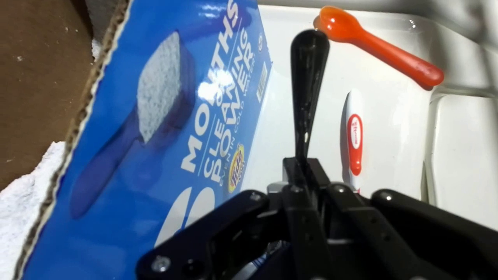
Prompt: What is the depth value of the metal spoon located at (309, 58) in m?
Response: about 0.147 m

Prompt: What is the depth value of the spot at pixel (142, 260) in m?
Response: about 0.086 m

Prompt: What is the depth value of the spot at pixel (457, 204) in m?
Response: about 0.305 m

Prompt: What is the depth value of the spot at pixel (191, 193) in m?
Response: about 0.189 m

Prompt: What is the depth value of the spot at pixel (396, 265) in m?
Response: about 0.075 m

